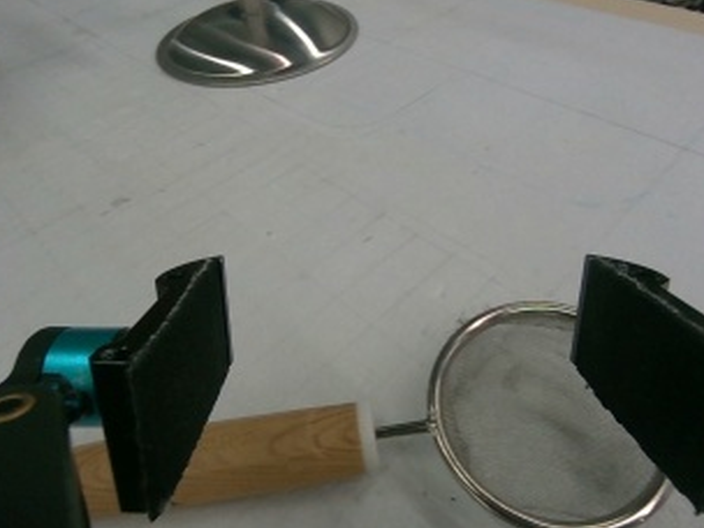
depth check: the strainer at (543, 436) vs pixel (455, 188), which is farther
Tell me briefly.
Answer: pixel (455, 188)
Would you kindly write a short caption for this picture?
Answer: A gripper hovers over a wooden-handled mesh strainer on a pale, marked surface.
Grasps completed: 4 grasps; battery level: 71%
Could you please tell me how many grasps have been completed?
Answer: 4 grasps have been completed.
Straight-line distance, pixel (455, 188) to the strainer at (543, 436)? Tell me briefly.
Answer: Close to 4.8 in.
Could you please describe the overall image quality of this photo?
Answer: The photo looks slightly soft and grainy, with muted colours.
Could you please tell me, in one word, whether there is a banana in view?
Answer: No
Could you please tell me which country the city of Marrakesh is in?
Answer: Marrakesh is in Morocco.
